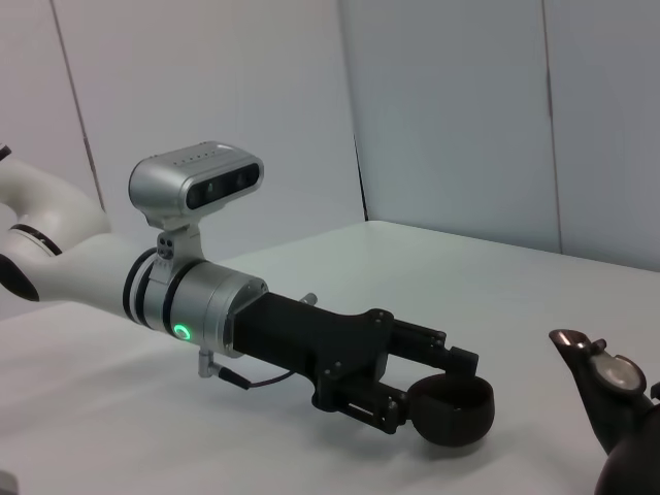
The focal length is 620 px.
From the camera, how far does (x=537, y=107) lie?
69.4 centimetres

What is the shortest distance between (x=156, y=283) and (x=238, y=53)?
54.7cm

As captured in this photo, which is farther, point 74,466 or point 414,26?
point 414,26

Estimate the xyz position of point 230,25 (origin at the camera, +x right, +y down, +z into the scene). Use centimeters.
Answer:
(-14.6, -30.6, 86.1)

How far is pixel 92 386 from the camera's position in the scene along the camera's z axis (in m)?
0.544

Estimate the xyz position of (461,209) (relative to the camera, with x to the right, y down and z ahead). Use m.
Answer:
(0.168, -0.053, 0.842)

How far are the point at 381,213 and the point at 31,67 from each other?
1.720 ft

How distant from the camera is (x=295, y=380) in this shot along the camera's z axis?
497 millimetres

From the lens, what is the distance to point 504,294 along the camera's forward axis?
0.617 m

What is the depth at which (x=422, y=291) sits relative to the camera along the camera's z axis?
662 millimetres

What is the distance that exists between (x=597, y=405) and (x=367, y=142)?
0.753 metres

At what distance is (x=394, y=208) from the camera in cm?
96.5

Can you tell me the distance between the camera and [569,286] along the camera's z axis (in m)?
0.614

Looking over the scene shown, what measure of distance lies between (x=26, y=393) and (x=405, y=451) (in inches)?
13.94

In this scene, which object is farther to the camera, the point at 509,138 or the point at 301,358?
the point at 509,138

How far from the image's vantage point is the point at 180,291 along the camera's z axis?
406 millimetres
